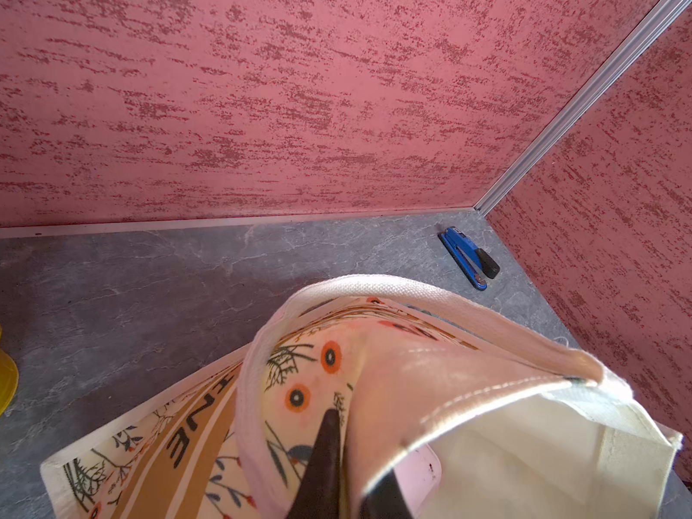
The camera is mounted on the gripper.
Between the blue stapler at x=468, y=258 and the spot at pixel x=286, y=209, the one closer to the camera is the spot at pixel x=286, y=209.
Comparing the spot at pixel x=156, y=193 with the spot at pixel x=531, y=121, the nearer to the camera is the spot at pixel x=156, y=193.
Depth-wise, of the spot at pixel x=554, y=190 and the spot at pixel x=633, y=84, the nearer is the spot at pixel x=633, y=84.
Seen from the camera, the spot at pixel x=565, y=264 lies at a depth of 75.1 centimetres.
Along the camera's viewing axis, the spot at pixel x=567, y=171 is 72.5 centimetres out.
